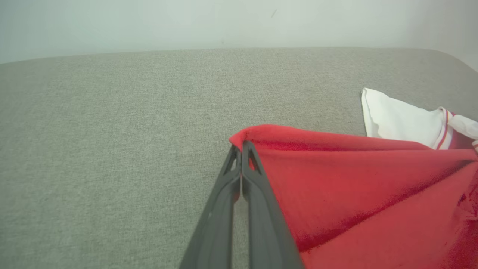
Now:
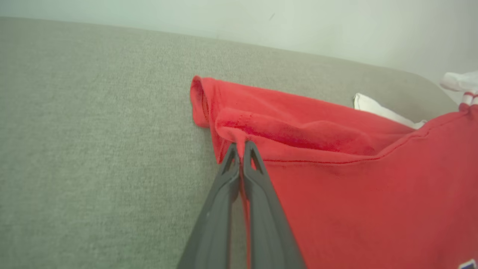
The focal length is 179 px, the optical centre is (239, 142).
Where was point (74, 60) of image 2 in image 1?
[98, 96]
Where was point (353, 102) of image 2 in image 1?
[360, 97]
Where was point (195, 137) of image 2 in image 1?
[207, 155]
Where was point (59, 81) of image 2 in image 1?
[88, 118]
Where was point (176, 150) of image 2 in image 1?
[192, 170]
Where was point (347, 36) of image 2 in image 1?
[355, 19]
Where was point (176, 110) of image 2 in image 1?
[188, 131]
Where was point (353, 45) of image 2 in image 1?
[363, 27]
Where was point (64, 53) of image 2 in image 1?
[88, 89]
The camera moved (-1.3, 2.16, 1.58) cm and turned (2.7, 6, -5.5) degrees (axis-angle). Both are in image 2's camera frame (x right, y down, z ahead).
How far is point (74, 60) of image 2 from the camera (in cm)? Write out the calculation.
In image 1: (98, 96)
Lens distortion: too large to triangulate
Depth: about 17.7 cm
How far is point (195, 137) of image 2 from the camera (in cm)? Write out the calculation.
In image 1: (207, 155)
Lens distortion: small
With the camera's turn undone = (207, 155) rotated by (-2.7, -6, 5.5) degrees = (186, 160)
Shift in y = 160 - 137 = 23 px
Pixels from centre = 160 - 142 = 18 px
Depth = (focal length * move down - pixels from centre * move ahead) / shift = (179 * 2.16 - 18 * 1.58) / 23 = (386.64 - 28.44) / 23 = 358.2 / 23 = 15.6 cm
